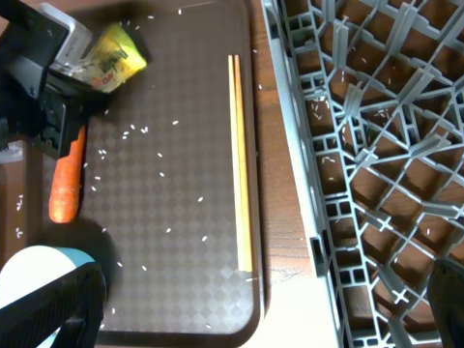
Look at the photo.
Q1. tcp to the light-blue cup along the approach axis, how far
a) 94 millimeters b) 194 millimeters c) 398 millimeters d) 817 millimeters
A1. b

Q2. Check whether the light-blue cup lies right of the TCP.
a) Yes b) No
A2. b

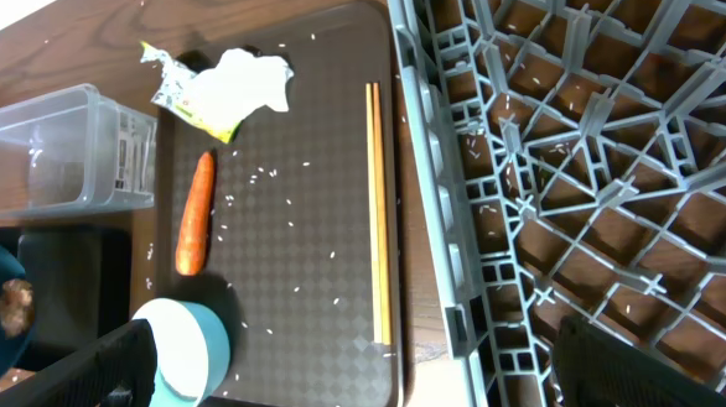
Q3. tcp to the black tray at pixel (x=314, y=379) along the approach axis, how far
a) 206 millimeters b) 142 millimeters
A3. a

Q4. Check whether the light-blue cup at pixel (x=190, y=332) lies right of the TCP.
a) No b) Yes
A4. a

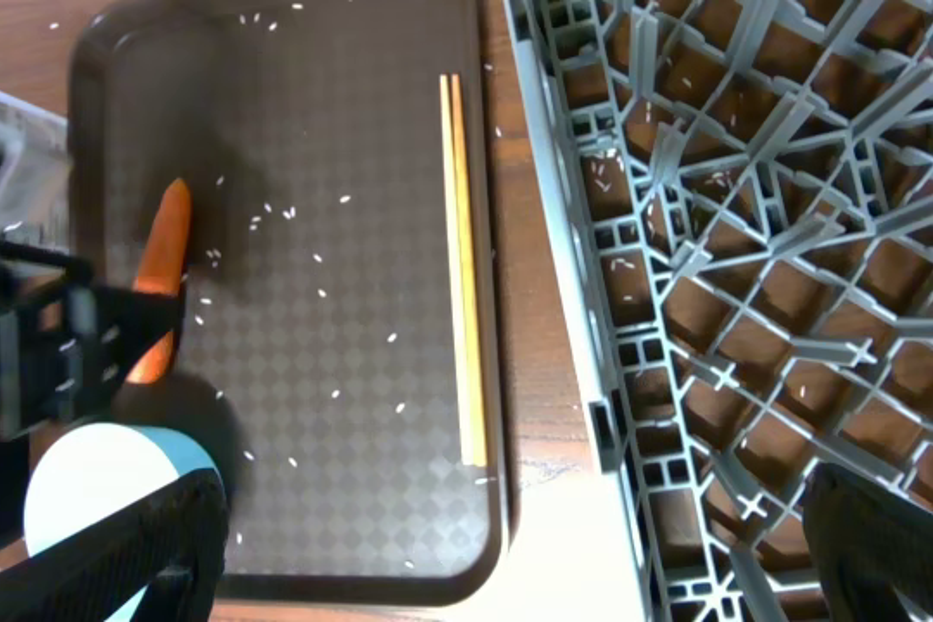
Q5. tcp to the black tray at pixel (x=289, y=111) along the approach axis, how far
a) 3115 millimeters b) 1460 millimeters c) 684 millimeters d) 321 millimeters
A5. d

Q6. Check whether the light-blue cup lies right of the TCP.
a) Yes b) No
A6. b

